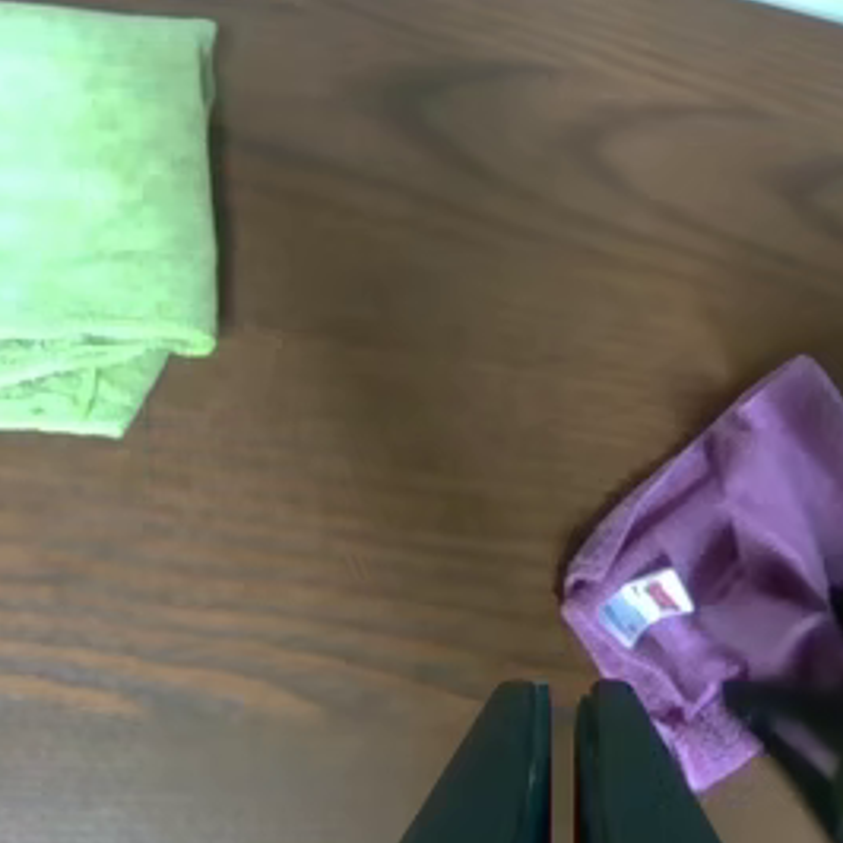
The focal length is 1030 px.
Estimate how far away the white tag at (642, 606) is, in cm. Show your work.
Real size ≈ 3.3 cm
Opposite edges: (605, 628), (679, 586)
Size in the image = √((679 - 605)² + (628 - 586)²) = 85 px
Distance = focal length × real size / size in the image = 1030 × 3.3 / 85 = 40.0 cm
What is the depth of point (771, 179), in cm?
50.3
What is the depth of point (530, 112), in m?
0.467
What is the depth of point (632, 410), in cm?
44.5
